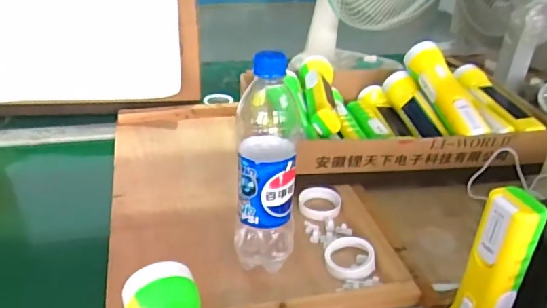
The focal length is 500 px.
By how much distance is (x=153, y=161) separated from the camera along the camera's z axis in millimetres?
721

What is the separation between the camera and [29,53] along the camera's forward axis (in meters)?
0.774

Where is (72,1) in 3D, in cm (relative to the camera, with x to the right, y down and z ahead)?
(-30.5, -23.2, 76.0)

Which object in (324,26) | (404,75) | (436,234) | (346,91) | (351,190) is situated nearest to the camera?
(436,234)

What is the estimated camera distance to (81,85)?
80.6cm

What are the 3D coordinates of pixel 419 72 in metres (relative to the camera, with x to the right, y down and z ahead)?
(0.215, -0.120, 0.735)

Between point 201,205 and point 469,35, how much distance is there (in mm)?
890

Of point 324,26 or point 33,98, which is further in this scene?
point 324,26

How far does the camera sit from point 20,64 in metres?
0.775

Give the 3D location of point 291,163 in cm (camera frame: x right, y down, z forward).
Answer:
(1.7, 0.9, 48.0)

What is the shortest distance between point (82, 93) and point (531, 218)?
2.238 ft

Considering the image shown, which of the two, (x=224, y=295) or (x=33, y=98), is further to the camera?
(x=33, y=98)

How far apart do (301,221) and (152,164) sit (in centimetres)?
24.3

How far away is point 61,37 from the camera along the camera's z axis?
77.9 cm

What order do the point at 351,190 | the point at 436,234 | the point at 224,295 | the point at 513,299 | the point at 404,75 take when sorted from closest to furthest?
the point at 513,299
the point at 224,295
the point at 436,234
the point at 351,190
the point at 404,75

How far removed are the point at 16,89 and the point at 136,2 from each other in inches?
9.19

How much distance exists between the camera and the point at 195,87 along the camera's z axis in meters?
0.834

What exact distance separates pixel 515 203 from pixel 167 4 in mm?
593

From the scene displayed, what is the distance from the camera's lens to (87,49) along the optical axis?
792 millimetres

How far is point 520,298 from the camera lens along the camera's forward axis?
17.16 inches

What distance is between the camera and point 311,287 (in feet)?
1.726

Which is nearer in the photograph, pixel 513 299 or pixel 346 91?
pixel 513 299

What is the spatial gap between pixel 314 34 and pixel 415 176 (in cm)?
45.2
